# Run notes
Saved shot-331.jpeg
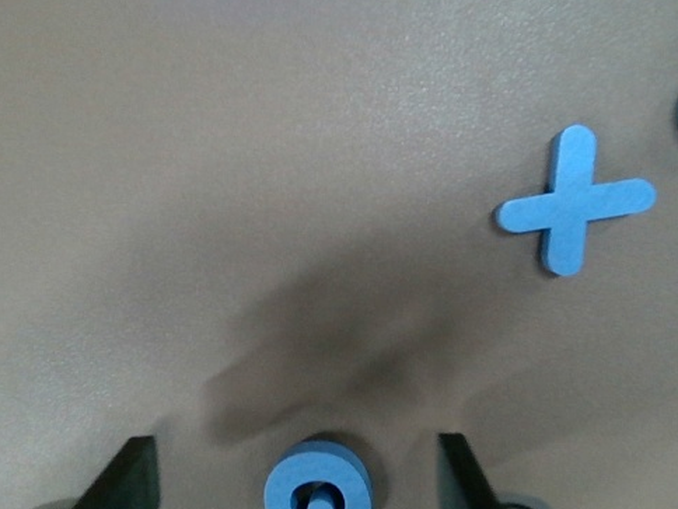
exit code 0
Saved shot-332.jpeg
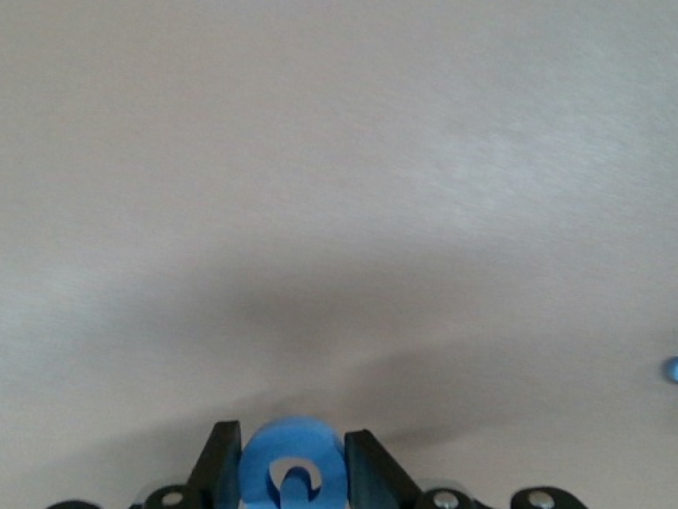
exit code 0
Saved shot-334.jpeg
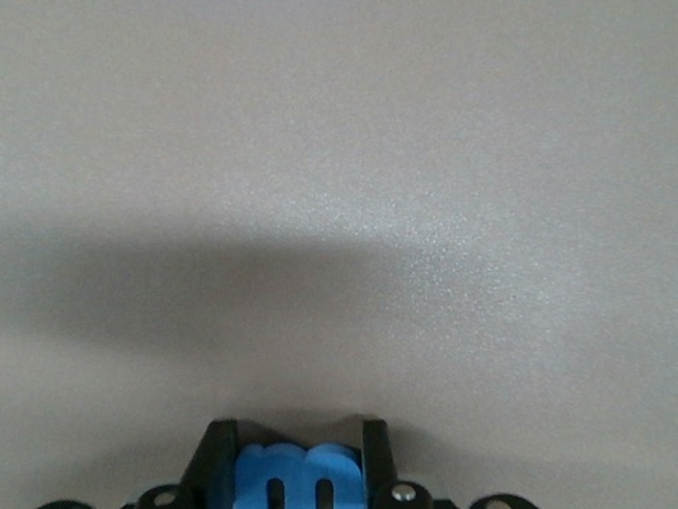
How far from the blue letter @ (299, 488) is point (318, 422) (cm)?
2.0 cm
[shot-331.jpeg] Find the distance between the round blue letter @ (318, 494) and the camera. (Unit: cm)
15.8 cm
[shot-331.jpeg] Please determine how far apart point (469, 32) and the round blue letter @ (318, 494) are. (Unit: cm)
13.4 cm
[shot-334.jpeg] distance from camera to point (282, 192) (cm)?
15.7 cm
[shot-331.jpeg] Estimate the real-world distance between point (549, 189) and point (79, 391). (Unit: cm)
14.8 cm
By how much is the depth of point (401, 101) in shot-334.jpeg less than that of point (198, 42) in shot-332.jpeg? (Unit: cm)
3.4 cm
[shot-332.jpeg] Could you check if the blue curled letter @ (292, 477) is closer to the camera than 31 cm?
yes
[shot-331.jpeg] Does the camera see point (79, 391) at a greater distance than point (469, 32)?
yes
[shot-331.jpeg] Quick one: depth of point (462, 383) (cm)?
15.2 cm
